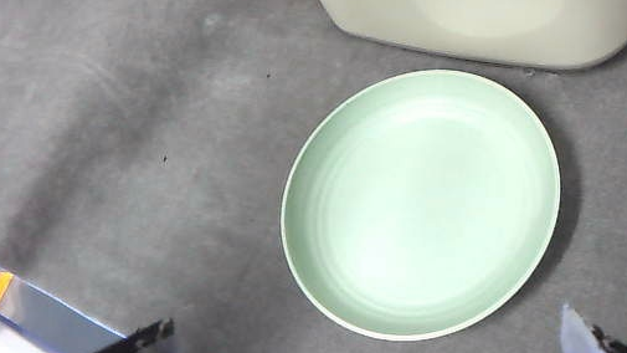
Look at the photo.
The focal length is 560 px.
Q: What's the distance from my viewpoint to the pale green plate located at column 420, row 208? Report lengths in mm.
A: 402 mm.
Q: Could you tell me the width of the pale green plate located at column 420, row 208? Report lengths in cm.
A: Best guess: 19.4 cm.
